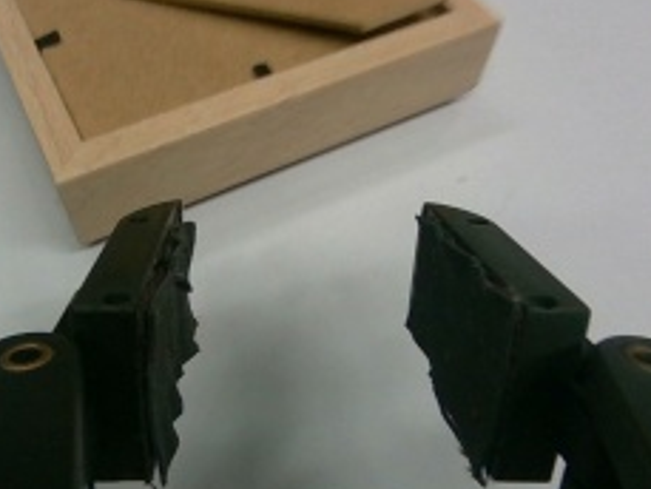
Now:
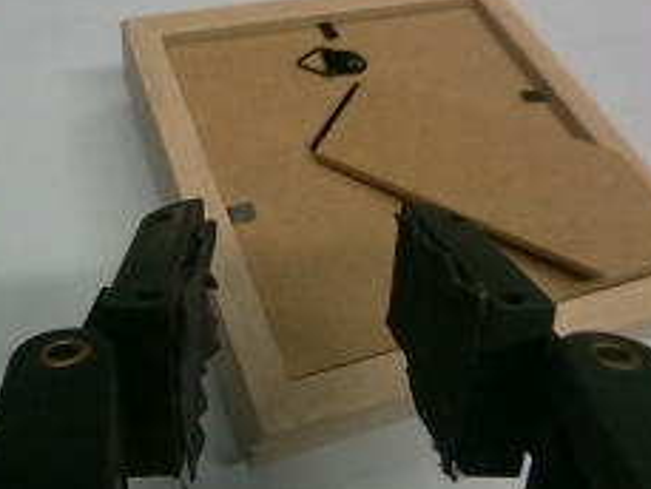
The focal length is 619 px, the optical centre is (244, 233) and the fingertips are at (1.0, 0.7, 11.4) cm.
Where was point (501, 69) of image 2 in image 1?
out of view
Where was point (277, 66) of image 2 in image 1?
out of view
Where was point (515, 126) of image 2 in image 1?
out of view
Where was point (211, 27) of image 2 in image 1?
out of view
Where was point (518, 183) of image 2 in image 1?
out of view
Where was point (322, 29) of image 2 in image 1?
out of view
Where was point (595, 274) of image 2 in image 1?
[355, 28]
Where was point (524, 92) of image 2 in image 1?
out of view
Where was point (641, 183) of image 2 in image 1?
out of view
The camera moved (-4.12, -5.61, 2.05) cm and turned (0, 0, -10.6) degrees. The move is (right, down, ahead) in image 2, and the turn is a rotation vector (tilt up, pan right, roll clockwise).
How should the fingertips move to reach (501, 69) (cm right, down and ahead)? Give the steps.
Match in image 1: out of view, so can't triangulate
Depth ≈ 18.5 cm
Right of the camera = (x - centre x) * depth / focal length = (501 - 244) * 18.5 / 619 = 7.7 cm
Down from the camera = (y - centre y) * depth / focal length = (69 - 233) * 18.5 / 619 = -4.9 cm
Offset = (right, down, depth) - fingertips = (7.7, -4.9, 18.5) - (1.0, 0.7, 11.4) = (6.7, -5.6, 7.1) cm
Between the fingers? no
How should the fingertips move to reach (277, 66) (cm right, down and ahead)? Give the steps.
Match in image 1: out of view, so can't triangulate
Depth ≈ 17.5 cm
Right of the camera = (x - centre x) * depth / focal length = (277 - 244) * 17.5 / 619 = 0.9 cm
Down from the camera = (y - centre y) * depth / focal length = (66 - 233) * 17.5 / 619 = -4.7 cm
Offset = (right, down, depth) - fingertips = (0.9, -4.7, 17.5) - (1.0, 0.7, 11.4) = (-0.1, -5.4, 6.1) cm
Between the fingers? no
